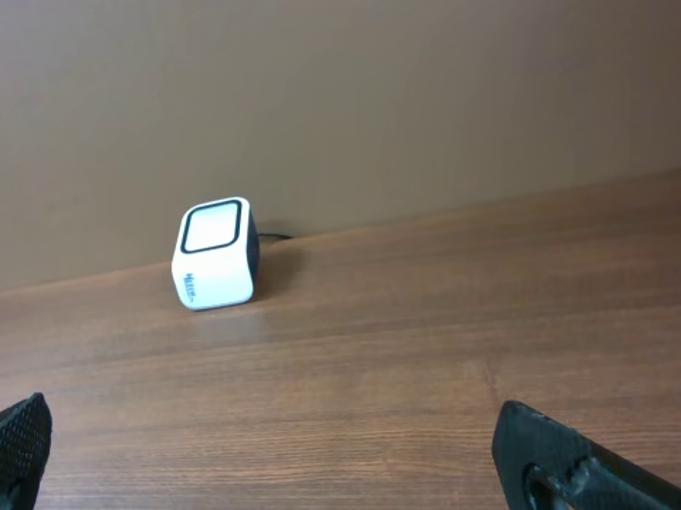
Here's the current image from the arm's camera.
<question>which way to nudge the arm for the small white box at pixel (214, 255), left or right</question>
<answer>Left!</answer>
<question>Depth to the small white box, please. I need it in m.</question>
<answer>Estimated at 0.504 metres.</answer>
